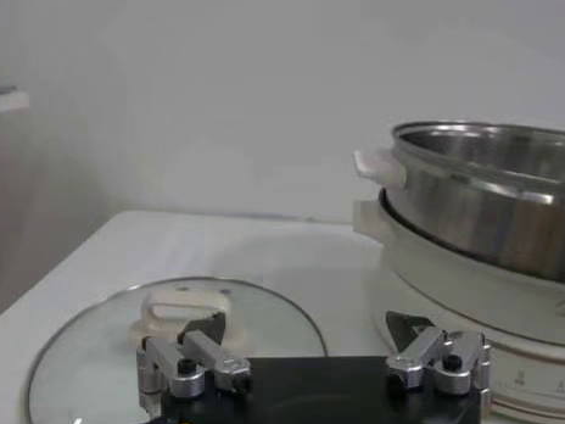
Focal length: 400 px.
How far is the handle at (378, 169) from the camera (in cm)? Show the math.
Real span ≈ 4.4 cm
Edge pixels: (356, 169), (404, 169)
Apparent span = 404 − 356 = 48 px
Depth = focal length × real span ÷ apparent span = 400 × 4.4 ÷ 48 = 36.7 cm
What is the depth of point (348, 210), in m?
0.74
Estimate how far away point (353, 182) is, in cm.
72.3
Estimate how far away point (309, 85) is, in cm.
66.2
